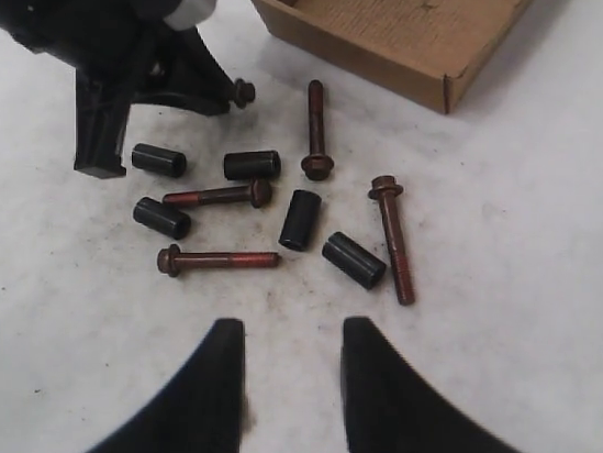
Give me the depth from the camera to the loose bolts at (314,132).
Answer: about 34.1 centimetres
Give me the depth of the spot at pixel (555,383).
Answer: about 26.9 centimetres
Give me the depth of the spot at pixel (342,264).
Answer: about 30.5 centimetres
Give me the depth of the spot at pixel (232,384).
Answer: about 9.4 centimetres
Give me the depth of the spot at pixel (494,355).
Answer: about 28.0 centimetres
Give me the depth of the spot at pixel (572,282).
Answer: about 28.3 centimetres
